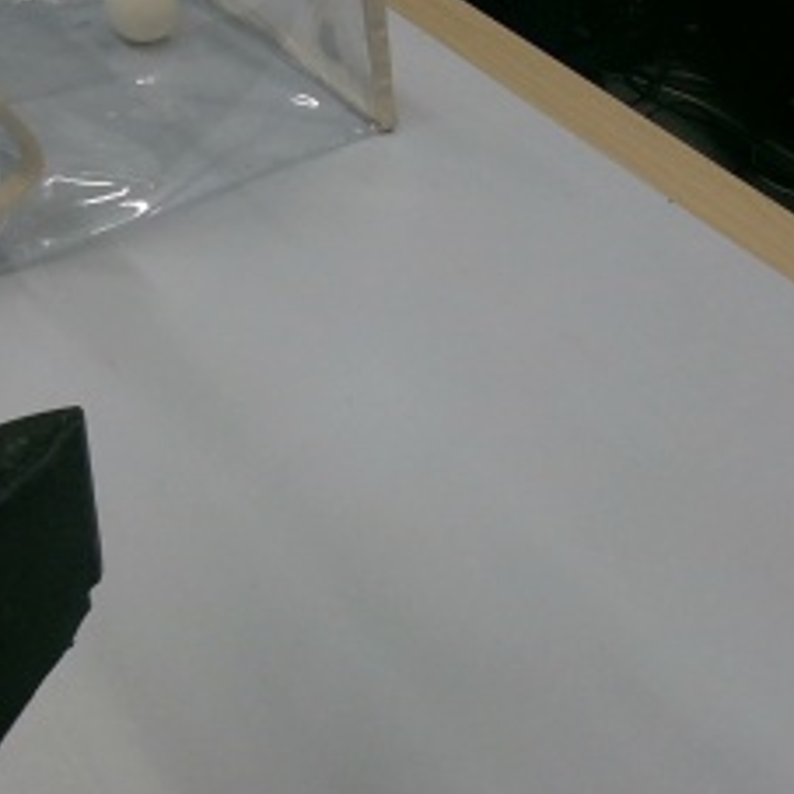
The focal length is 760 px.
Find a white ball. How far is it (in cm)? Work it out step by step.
Pixel: (145, 5)
Endpoints: (106, 5), (176, 5)
Size in pixels = 176 - 106 = 70 px
Physical size ≈ 3.7 cm
Depth = focal length * physical size / size in pixels = 760 * 3.7 / 70 = 40.2 cm
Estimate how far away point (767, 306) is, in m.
0.37
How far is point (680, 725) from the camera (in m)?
0.24
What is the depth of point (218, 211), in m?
0.35
